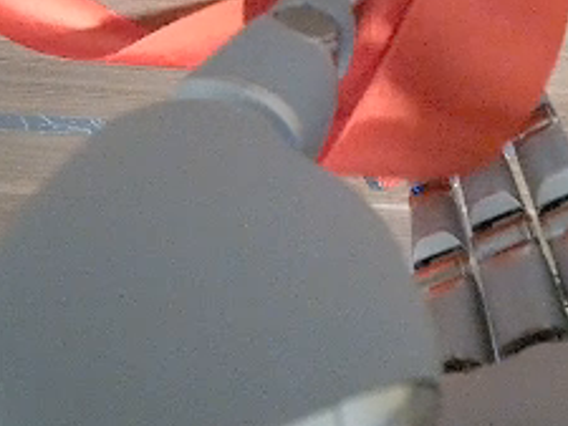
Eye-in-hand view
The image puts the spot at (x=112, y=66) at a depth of 33.3 cm.
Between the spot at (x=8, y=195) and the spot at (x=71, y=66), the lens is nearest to the spot at (x=71, y=66).
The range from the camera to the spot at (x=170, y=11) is 28.7 cm.
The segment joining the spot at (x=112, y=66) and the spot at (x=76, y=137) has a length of 8.5 cm.
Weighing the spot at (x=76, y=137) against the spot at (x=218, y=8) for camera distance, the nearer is the spot at (x=218, y=8).
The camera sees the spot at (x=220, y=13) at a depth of 27.4 cm.
